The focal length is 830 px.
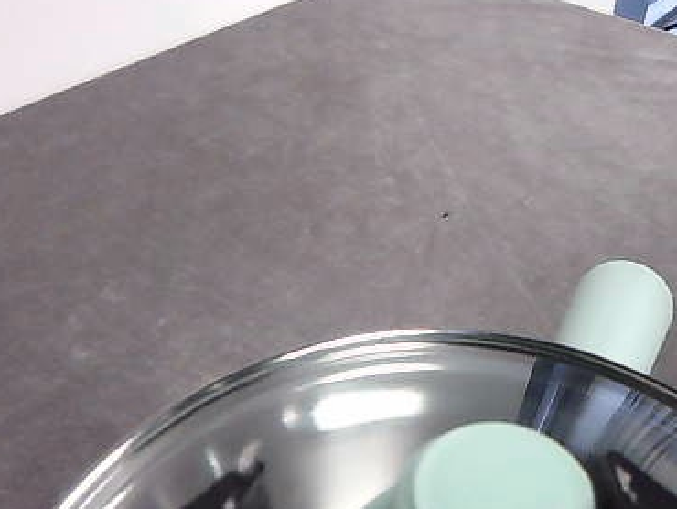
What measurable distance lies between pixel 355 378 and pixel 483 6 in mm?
641

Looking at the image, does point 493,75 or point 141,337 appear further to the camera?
point 493,75

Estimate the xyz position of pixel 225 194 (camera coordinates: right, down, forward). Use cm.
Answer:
(-6.6, -3.5, 50.9)

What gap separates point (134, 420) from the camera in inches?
14.49

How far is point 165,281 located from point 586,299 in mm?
256

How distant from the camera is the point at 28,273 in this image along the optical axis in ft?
1.468

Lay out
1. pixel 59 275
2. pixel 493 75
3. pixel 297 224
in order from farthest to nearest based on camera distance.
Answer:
pixel 493 75
pixel 297 224
pixel 59 275

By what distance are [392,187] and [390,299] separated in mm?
107

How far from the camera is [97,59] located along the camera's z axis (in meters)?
0.623

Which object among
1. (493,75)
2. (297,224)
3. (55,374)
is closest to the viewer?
(55,374)

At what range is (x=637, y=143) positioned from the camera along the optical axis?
0.569 m

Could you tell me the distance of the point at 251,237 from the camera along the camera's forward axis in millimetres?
476

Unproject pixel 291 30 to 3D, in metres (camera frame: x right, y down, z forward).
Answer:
(-0.038, -0.186, 0.705)

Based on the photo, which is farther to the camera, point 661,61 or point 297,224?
point 661,61

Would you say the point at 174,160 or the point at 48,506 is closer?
the point at 48,506

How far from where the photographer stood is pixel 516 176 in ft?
1.748

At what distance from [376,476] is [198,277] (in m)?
0.282

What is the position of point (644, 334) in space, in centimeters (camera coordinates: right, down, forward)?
(8.9, 2.3, 23.3)

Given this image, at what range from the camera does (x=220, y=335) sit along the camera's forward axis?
41.2 centimetres

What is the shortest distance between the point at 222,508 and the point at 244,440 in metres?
0.073

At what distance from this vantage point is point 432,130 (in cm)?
57.7

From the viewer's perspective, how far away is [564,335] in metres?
0.236

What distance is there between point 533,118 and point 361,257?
0.210 metres
